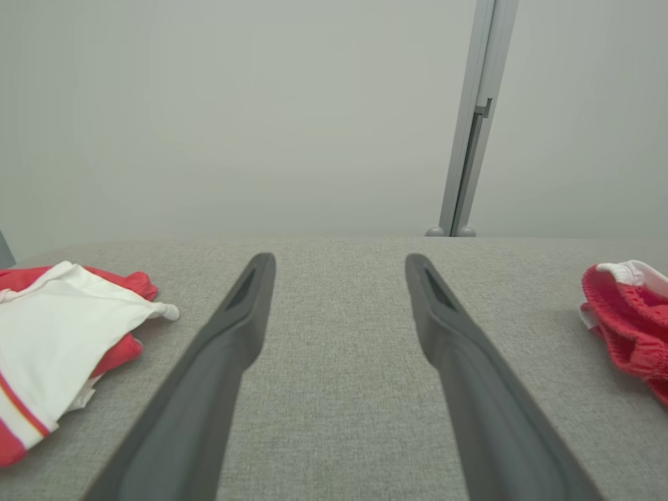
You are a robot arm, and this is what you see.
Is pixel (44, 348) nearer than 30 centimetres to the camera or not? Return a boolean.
True

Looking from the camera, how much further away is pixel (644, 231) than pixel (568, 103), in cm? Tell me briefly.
The gap is 12.6 centimetres.

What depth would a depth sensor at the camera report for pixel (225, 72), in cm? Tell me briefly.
The camera is 57.6 centimetres from pixel (225, 72).

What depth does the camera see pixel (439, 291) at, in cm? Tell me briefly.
Looks like 8.9 centimetres.

